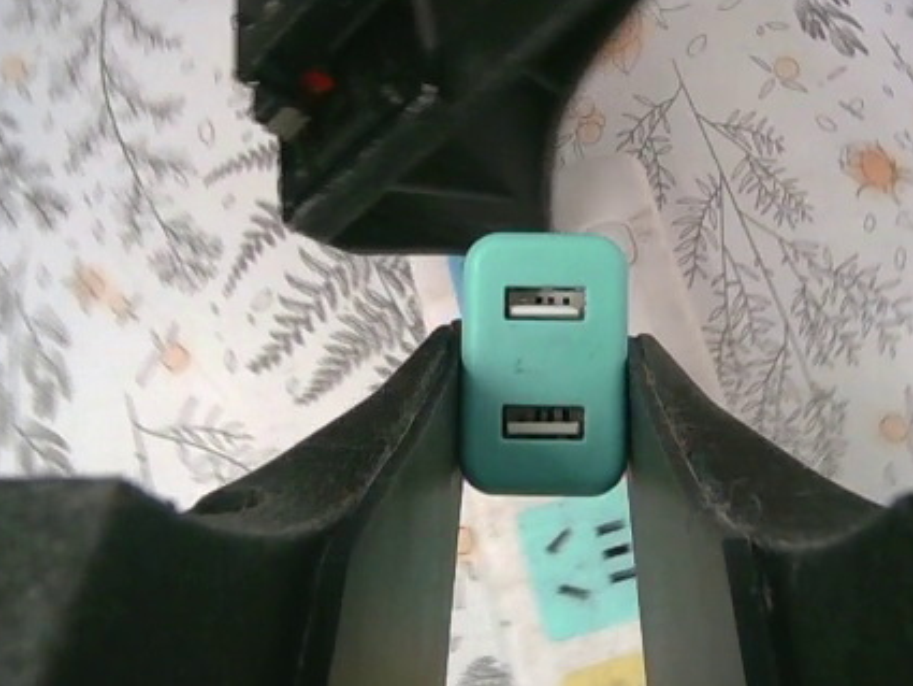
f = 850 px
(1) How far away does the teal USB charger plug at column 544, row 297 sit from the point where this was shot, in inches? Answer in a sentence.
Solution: Seen from the camera, the teal USB charger plug at column 544, row 297 lies at a depth of 5.1in.
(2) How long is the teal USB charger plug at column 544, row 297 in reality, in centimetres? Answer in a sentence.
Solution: The estimate for the length of the teal USB charger plug at column 544, row 297 is 3.9cm.
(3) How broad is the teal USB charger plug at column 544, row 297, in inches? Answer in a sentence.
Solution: A gripper closing on the teal USB charger plug at column 544, row 297 needs an opening of about 1.0in.
